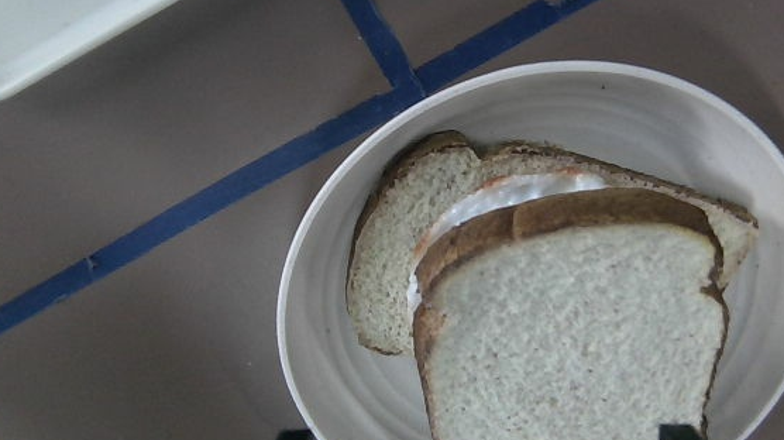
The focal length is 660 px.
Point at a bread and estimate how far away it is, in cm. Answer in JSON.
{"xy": [570, 325], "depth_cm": 21.6}
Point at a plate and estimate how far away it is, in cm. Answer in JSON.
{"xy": [643, 120], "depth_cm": 22.5}
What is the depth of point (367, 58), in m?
0.226
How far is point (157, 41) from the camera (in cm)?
22.1
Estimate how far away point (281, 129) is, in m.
0.235
